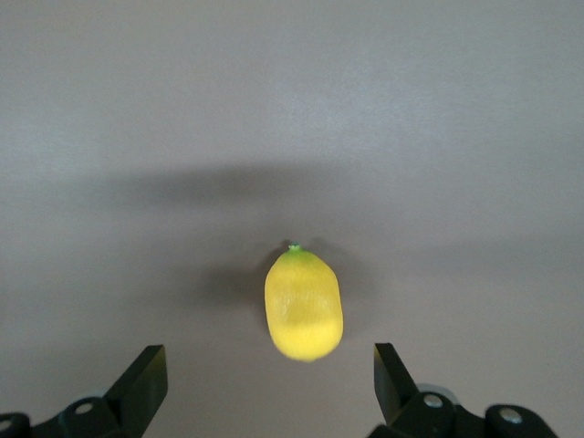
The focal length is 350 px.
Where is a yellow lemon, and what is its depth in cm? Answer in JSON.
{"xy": [304, 306], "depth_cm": 25.9}
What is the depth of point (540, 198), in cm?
29.1
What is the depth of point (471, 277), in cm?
30.5
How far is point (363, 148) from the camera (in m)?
0.287
